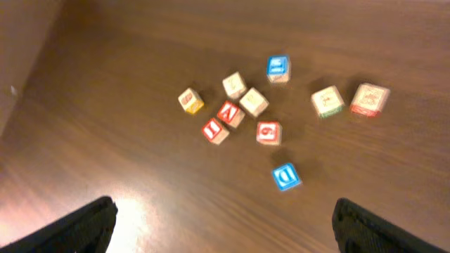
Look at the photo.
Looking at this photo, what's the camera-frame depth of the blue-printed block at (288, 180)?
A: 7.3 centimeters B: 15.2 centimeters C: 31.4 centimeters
C: 31.4 centimeters
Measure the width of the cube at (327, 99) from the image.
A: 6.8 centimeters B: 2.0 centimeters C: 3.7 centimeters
C: 3.7 centimeters
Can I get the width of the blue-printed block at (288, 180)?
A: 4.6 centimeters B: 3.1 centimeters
B: 3.1 centimeters
